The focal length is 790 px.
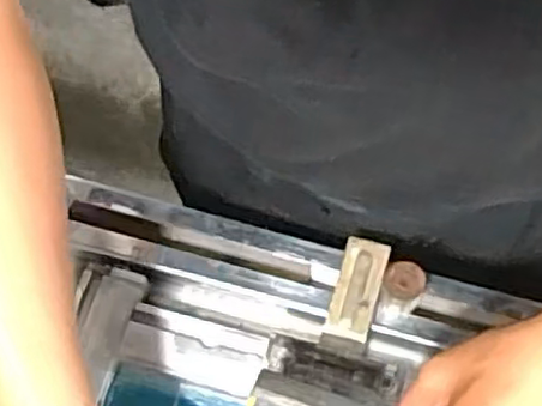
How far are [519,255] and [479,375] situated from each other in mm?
250

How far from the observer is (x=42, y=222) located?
355 mm

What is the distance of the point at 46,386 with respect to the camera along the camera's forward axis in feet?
1.12

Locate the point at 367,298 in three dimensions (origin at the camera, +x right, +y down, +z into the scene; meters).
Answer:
(0.057, 0.057, 0.466)

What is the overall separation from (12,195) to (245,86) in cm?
11.8

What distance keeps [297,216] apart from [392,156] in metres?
0.17

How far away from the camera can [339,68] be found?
12.97 inches

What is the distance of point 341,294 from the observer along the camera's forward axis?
1.538 feet

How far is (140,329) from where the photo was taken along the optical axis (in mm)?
481

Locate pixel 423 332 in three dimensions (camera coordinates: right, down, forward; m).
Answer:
(0.094, 0.080, 0.482)

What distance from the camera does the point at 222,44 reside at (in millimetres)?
378

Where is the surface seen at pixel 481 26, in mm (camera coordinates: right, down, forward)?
(78, -65, 302)

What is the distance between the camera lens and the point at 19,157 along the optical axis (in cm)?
34.7

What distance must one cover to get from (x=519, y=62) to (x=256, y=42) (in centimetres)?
11.0

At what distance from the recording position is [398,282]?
0.46 metres

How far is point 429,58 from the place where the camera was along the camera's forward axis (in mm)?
315
